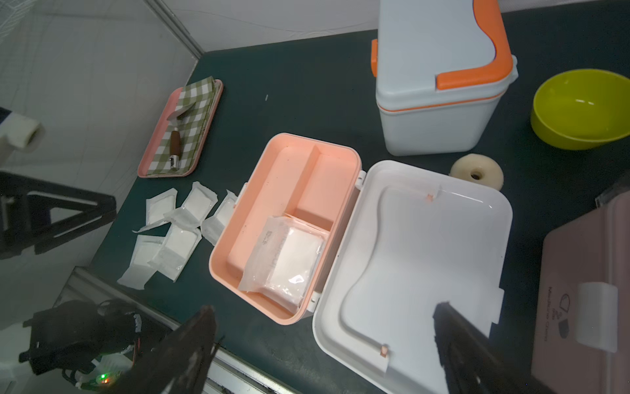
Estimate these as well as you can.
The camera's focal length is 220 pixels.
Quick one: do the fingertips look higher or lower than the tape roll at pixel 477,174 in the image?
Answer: lower
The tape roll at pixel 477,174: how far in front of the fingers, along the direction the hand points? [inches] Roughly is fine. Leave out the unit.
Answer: 10
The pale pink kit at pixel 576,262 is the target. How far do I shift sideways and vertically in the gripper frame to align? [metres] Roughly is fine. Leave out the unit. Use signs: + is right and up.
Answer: [+0.25, -0.06]
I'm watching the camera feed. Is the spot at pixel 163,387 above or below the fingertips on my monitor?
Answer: below
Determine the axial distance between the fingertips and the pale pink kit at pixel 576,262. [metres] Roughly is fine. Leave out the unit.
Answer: 0.10
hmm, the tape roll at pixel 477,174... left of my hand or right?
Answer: right
